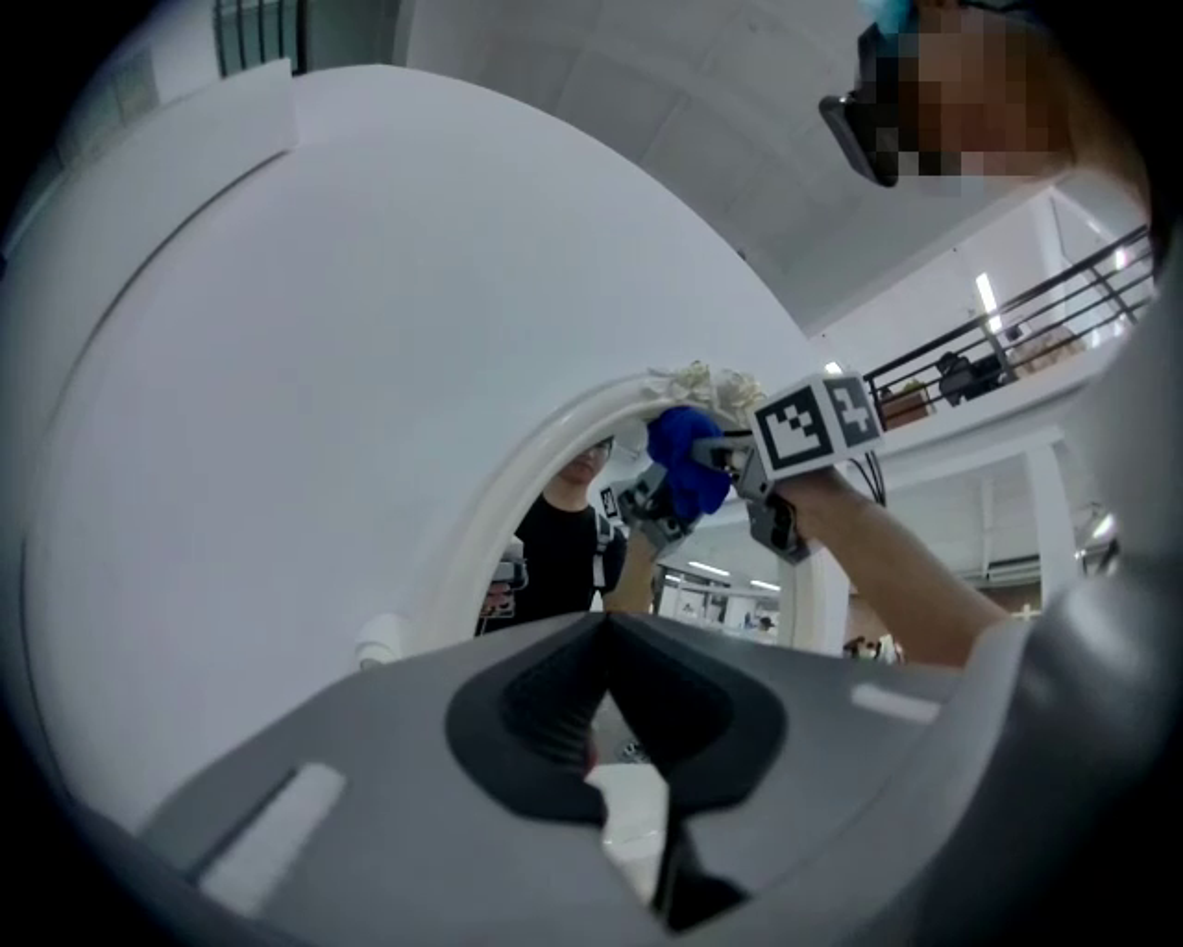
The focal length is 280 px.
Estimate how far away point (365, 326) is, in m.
0.220
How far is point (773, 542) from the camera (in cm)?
22.5
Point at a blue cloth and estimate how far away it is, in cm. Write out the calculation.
Location: (699, 489)
Edges: (680, 407), (697, 515)
Size in the image = sqrt((697 - 680)^2 + (515 - 407)^2) = 109 px
True size ≈ 13.0 cm
Depth = focal length * true size / size in the image = 280 * 13.0 / 109 = 33.4 cm
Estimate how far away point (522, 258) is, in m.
0.319
